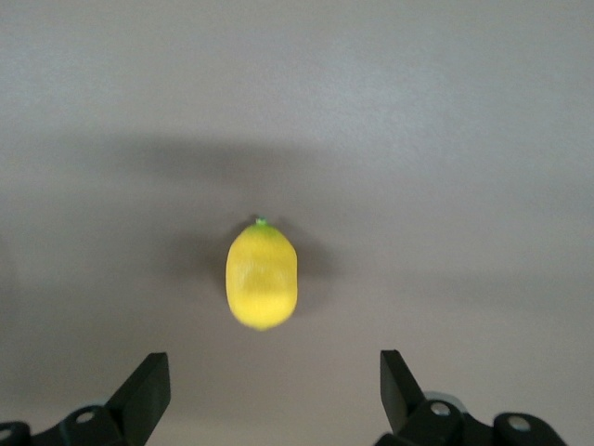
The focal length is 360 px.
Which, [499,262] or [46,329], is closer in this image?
[499,262]

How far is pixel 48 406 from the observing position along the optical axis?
1.218ft

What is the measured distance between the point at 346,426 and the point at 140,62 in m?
0.392

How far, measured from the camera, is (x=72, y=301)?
34.3cm

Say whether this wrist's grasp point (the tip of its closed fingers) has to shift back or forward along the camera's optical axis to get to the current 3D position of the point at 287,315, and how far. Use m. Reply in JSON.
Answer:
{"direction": "forward", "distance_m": 0.124}

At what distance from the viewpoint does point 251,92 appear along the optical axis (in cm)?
29.4

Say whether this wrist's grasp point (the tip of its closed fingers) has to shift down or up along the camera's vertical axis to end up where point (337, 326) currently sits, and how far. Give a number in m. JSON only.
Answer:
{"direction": "down", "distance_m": 0.038}

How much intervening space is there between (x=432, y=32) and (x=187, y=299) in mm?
311

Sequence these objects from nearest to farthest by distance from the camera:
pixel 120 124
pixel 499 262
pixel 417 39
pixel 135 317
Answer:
pixel 417 39 → pixel 120 124 → pixel 499 262 → pixel 135 317

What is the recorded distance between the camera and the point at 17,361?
359 millimetres

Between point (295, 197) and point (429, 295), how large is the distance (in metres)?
0.154

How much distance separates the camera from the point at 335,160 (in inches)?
12.02

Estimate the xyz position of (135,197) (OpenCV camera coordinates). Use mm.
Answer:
(-145, -24, 317)

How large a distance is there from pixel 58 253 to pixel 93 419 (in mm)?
284

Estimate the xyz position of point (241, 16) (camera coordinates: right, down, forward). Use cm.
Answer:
(-4.5, -16.3, 28.0)

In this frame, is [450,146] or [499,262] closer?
[450,146]

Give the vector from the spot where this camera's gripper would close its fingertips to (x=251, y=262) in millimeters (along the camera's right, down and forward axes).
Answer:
(-26, -31, 107)

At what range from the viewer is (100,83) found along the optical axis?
29.4 cm

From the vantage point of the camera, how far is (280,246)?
0.934 feet

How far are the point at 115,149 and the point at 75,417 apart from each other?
256mm

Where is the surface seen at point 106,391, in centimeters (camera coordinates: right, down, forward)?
(-19.9, 17.2, 36.6)

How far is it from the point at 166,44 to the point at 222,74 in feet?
0.164

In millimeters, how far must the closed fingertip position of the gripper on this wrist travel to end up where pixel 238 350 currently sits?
204

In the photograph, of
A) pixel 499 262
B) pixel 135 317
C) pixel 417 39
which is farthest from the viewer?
pixel 135 317

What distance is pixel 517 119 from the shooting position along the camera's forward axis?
0.293 m

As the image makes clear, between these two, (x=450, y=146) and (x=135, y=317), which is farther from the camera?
(x=135, y=317)

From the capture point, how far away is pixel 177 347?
35.2cm
